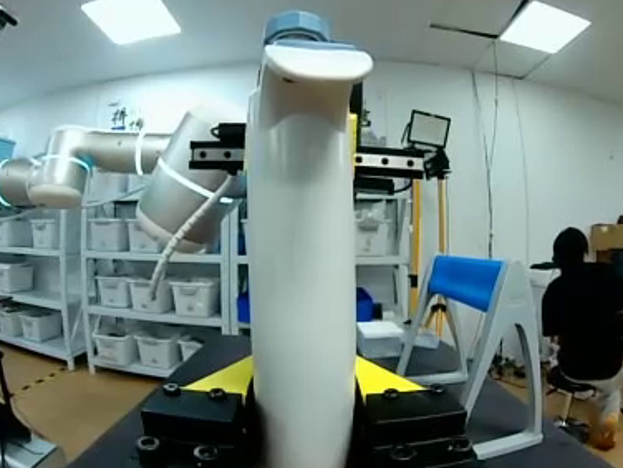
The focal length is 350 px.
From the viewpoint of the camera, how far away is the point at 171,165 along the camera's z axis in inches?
14.18

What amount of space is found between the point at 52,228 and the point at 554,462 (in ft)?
10.02

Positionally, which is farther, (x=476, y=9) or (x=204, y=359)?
(x=476, y=9)

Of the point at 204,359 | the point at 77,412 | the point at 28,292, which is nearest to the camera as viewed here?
the point at 204,359

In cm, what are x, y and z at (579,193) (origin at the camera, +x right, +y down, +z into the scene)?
(264.4, -39.4, 269.5)

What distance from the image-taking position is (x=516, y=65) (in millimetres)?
2533

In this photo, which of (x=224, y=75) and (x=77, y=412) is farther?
(x=224, y=75)

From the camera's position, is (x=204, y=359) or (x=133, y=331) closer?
(x=204, y=359)

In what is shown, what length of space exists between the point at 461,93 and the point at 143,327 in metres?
3.37

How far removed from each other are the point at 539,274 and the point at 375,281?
4.244ft

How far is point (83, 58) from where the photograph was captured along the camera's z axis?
235.8 centimetres

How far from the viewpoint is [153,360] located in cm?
222.4

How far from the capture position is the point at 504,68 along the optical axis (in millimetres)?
2639

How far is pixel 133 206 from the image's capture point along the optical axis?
273.0 cm

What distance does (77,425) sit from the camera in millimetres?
1426

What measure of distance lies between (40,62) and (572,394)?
4.66m

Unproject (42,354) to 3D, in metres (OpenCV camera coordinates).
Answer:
(-2.422, 1.092, 2.322)

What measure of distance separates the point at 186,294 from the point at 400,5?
2.43 m

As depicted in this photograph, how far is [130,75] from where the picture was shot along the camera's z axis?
110.61 inches

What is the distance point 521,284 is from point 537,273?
2352mm

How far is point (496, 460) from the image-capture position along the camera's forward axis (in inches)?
13.44

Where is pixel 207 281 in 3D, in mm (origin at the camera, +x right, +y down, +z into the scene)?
(-720, 329, 2348)

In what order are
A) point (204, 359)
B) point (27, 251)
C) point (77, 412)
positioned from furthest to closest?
1. point (27, 251)
2. point (77, 412)
3. point (204, 359)
